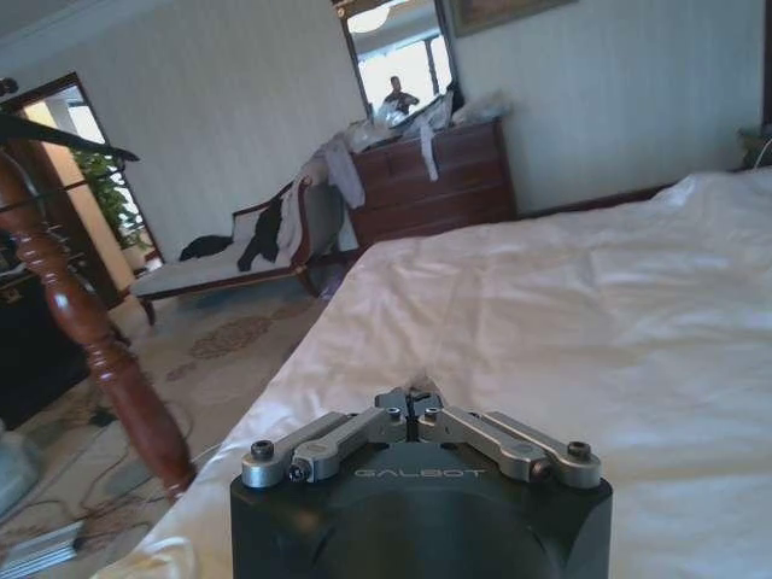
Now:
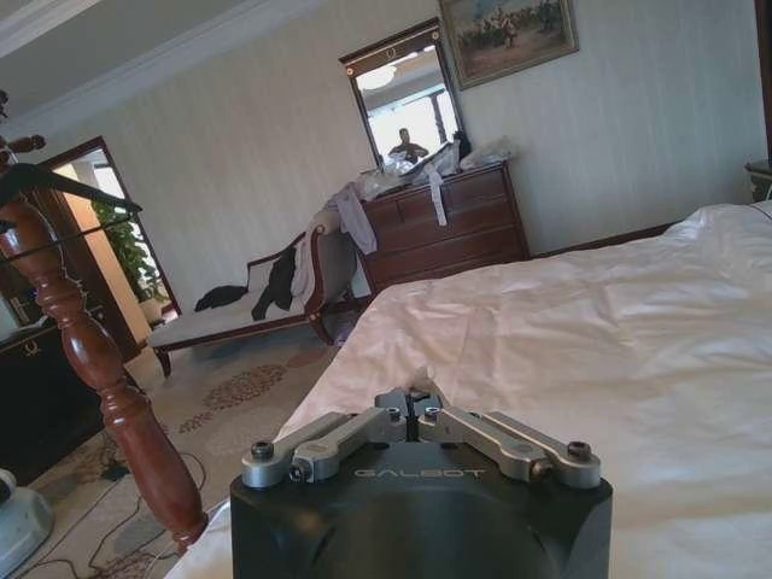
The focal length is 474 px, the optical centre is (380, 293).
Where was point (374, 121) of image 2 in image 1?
[365, 66]
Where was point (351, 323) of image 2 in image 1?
[338, 278]
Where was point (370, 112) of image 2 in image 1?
[361, 57]
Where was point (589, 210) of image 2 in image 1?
[579, 170]
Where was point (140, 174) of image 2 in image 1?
[119, 115]
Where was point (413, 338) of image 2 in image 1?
[399, 297]
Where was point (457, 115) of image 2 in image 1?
[452, 64]
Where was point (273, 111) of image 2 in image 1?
[259, 53]
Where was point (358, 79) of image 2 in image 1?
[349, 20]
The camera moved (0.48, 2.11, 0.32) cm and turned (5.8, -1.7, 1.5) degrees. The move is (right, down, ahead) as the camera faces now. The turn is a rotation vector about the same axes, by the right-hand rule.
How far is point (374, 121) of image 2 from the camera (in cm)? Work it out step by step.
Same point in image 1: (365, 66)
Lens distortion: small
Without the rotation = (365, 66) rotated by (-5.8, 1.7, -1.5) degrees = (374, 123)
Parallax in y = 123 - 121 = 2 px, too small to triangulate
Depth ~ 353.5 cm
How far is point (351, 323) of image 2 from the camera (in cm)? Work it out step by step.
Same point in image 1: (338, 278)
Lens distortion: small
Without the rotation = (338, 278) rotated by (-5.8, 1.7, -1.5) degrees = (352, 327)
Parallax in y = 327 - 323 = 4 px, too small to triangulate
Depth ~ 359.4 cm
